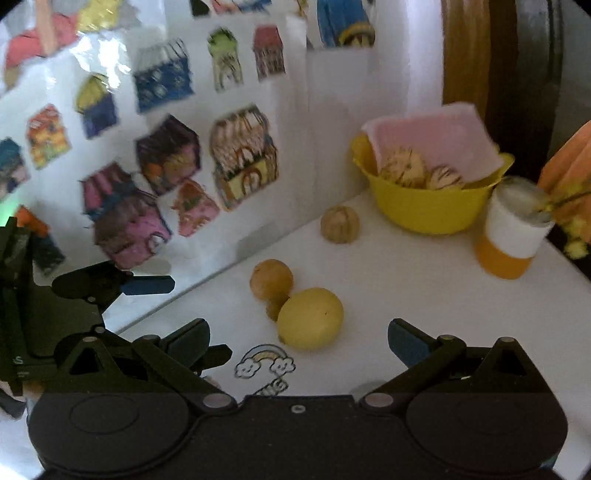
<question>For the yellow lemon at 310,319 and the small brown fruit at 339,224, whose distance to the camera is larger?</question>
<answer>The small brown fruit is further.</answer>
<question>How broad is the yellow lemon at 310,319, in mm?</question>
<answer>It's about 55 mm across.</answer>
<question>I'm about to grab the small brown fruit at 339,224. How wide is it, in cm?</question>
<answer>About 4.9 cm, judging by the image.</answer>
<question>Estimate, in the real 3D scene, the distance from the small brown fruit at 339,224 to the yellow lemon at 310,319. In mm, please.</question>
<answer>That's roughly 145 mm.</answer>
